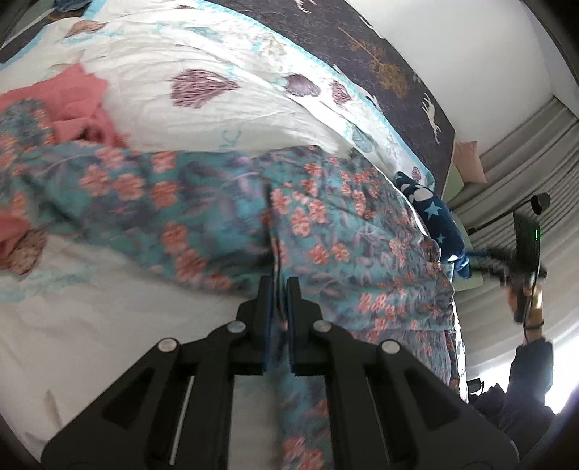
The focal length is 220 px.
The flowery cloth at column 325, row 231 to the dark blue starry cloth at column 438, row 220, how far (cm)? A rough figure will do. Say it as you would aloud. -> forty-nine centimetres
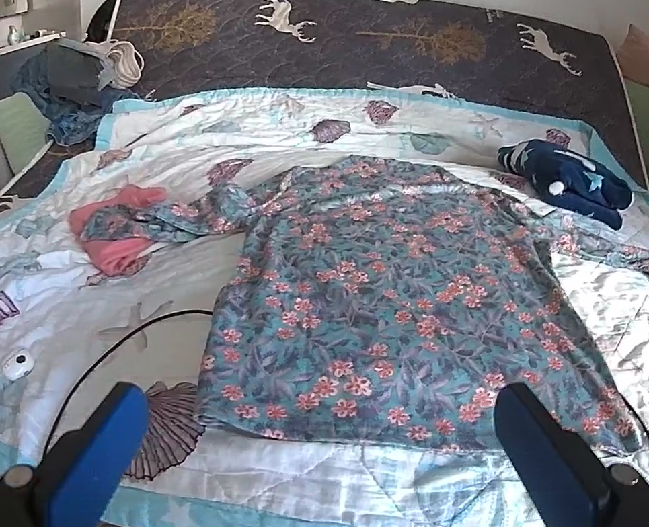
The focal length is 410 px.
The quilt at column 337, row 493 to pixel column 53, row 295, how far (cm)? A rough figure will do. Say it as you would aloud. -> fifty-three centimetres
